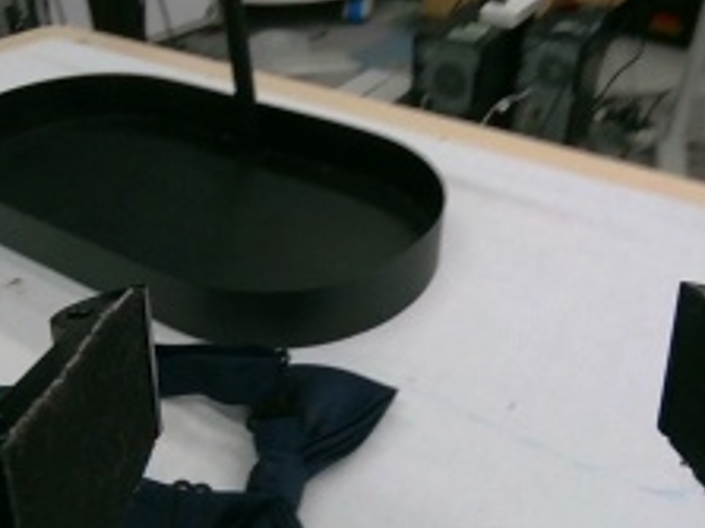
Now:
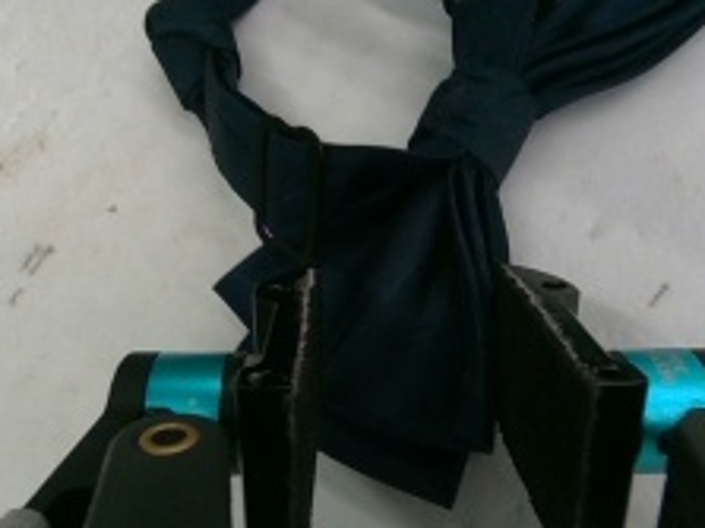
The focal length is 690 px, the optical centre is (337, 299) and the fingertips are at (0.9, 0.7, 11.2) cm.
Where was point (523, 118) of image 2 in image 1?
[302, 478]
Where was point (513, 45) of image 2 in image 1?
[291, 441]
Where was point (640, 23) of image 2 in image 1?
[343, 428]
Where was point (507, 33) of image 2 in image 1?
[287, 436]
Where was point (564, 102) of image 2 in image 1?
[318, 470]
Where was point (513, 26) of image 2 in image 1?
[290, 432]
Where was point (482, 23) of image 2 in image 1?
[274, 432]
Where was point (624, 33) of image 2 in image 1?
[337, 433]
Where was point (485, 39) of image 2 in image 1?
[276, 439]
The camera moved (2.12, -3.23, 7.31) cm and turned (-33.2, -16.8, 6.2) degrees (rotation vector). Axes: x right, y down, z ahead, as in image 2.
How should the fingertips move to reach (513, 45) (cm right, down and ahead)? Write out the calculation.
Match in image 1: (291, 441)
Lens distortion: too large to triangulate
Depth by eye ≈ 10.3 cm
Right of the camera = (x - centre x) * depth / focal length = (513 - 337) * 10.3 / 690 = 2.6 cm
Down from the camera = (y - centre y) * depth / focal length = (45 - 299) * 10.3 / 690 = -3.8 cm
From the fingertips = (right, down, depth) - fingertips = (2.6, -3.8, 10.3) - (0.9, 0.7, 11.2) = (1.7, -4.5, -0.9) cm
If I closed now, would that point be between the fingertips? no
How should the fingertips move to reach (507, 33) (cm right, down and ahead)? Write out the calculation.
Match in image 1: (287, 436)
Lens distortion: too large to triangulate
Depth by eye ≈ 10.4 cm
Right of the camera = (x - centre x) * depth / focal length = (507 - 337) * 10.4 / 690 = 2.6 cm
Down from the camera = (y - centre y) * depth / focal length = (33 - 299) * 10.4 / 690 = -4.0 cm
From the fingertips = (right, down, depth) - fingertips = (2.6, -4.0, 10.4) - (0.9, 0.7, 11.2) = (1.7, -4.7, -0.8) cm
If I closed now, would that point be between the fingertips? no
